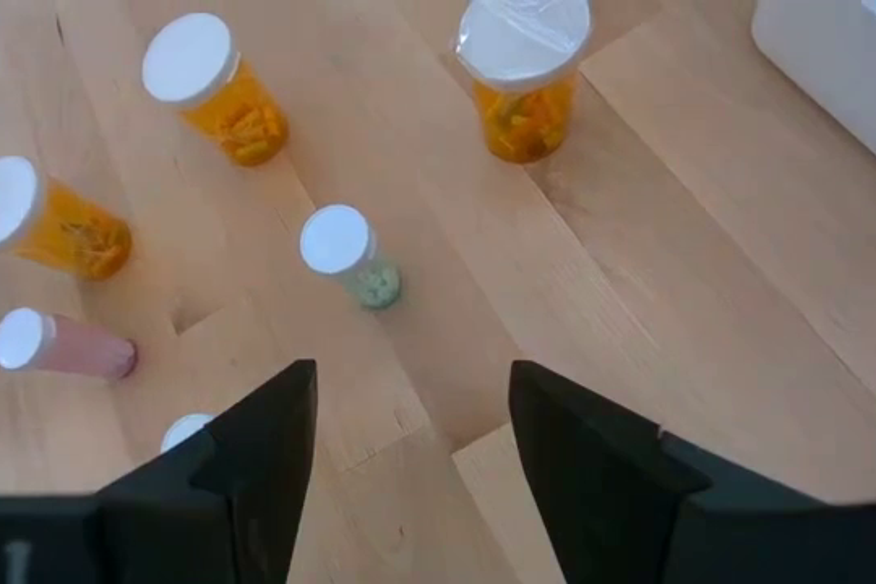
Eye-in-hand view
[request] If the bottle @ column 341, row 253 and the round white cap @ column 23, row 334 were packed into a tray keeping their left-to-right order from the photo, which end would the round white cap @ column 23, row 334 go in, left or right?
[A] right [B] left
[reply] B
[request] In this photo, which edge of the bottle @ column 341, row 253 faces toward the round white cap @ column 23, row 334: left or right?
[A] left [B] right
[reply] A
